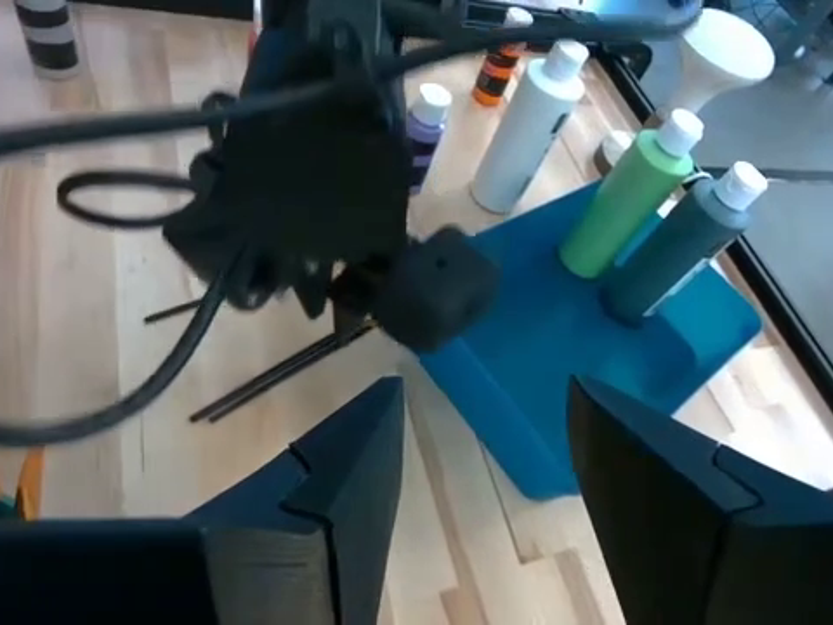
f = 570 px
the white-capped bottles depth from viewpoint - 43.5cm
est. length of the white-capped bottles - 16.2cm
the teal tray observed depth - 44.7cm
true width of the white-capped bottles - 4.8cm
